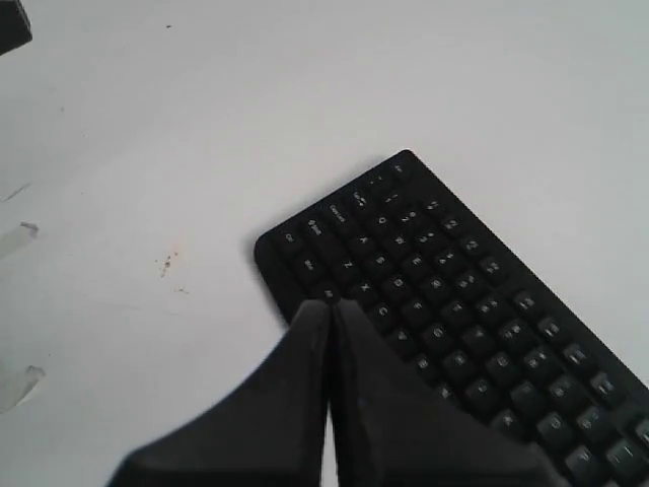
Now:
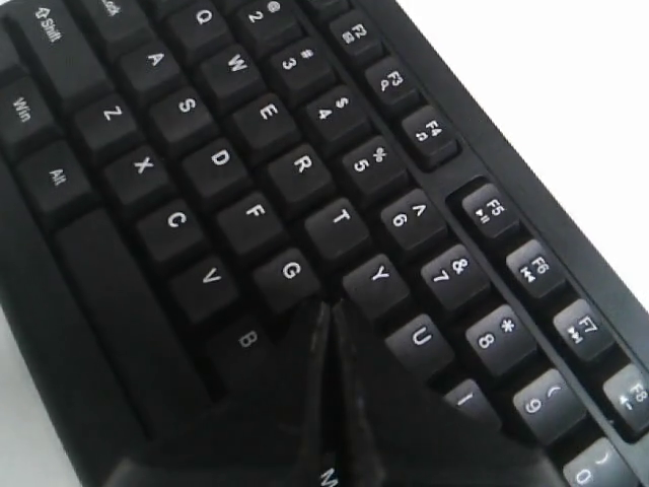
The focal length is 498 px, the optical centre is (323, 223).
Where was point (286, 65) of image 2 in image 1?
[421, 240]
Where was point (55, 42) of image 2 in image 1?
[319, 235]
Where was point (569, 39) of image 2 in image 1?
[559, 217]
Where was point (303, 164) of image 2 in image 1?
[436, 284]
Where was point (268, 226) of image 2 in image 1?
[425, 314]
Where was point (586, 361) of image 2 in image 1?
[579, 369]
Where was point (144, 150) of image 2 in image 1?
[364, 281]
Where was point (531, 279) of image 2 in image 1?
[552, 335]
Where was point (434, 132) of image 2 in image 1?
[495, 268]
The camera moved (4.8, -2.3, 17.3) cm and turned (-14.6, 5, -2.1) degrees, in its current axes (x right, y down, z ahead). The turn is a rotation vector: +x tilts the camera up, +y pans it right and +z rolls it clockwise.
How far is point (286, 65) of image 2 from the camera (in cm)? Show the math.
In image 1: (421, 240)
Lens distortion: small
Without the rotation = (421, 240) rotated by (14.6, -5, 2.1) degrees = (380, 115)
Parallax in x = 380 - 286 = 94 px
Pixels from centre = 380 - 323 = 57 px
Depth = (focal length × move right - pixels from centre × move ahead) / parallax = (498 × 4.8 - 57 × 17.3) / 94 = (2390.4 - 986.1) / 94 = 1404.3 / 94 = 14.9 cm
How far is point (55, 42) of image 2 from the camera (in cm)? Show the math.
In image 1: (319, 235)
Lens distortion: small
Without the rotation = (319, 235) rotated by (14.6, -5, 2.1) degrees = (276, 105)
Parallax in x = 276 - 55 = 221 px
Pixels from centre = 276 - 323 = -47 px
Depth = (focal length × move right - pixels from centre × move ahead) / parallax = (498 × 4.8 - (-47) × 17.3) / 221 = (2390.4 - (-813.1)) / 221 = 3203.5 / 221 = 14.5 cm
